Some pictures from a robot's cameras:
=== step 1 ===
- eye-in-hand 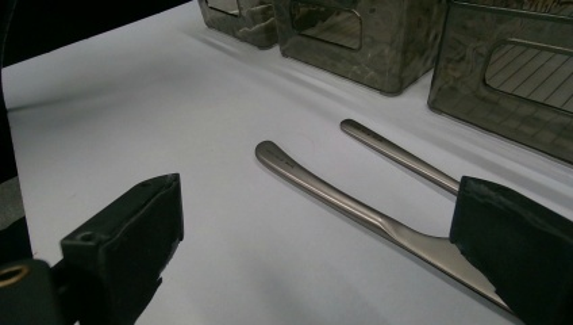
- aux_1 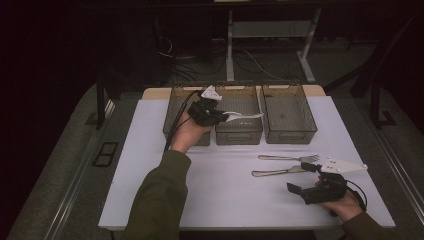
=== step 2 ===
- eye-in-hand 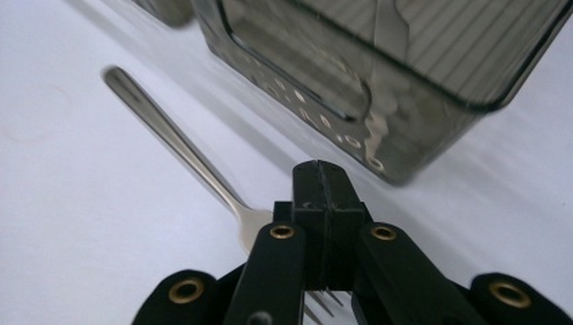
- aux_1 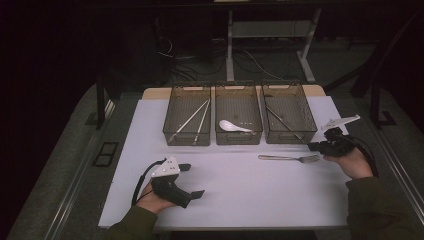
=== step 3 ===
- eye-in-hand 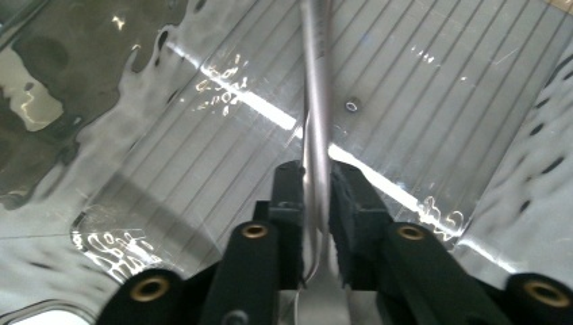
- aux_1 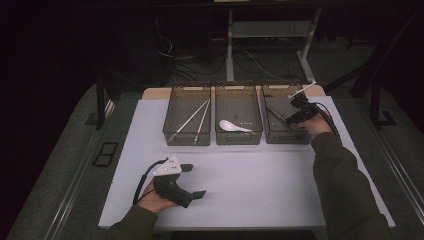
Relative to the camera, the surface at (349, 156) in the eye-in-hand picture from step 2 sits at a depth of 16 cm.
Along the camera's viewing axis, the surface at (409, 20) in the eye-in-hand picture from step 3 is 16 cm out.
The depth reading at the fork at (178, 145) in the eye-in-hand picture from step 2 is 16 cm.
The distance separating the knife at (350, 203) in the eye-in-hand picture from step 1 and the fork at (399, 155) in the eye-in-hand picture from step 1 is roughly 5 cm.
